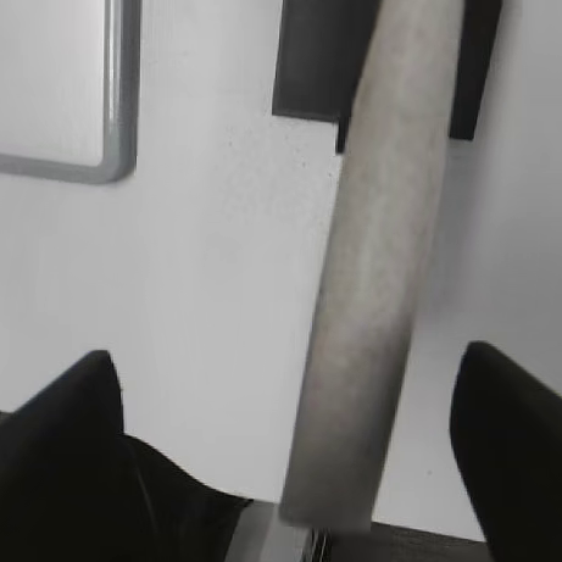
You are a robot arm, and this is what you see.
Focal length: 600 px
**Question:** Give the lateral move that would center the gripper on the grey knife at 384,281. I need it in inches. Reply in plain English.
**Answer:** Relative to the jaws, the side-to-side position of the grey knife at 384,281 is 0.6 inches to the right.

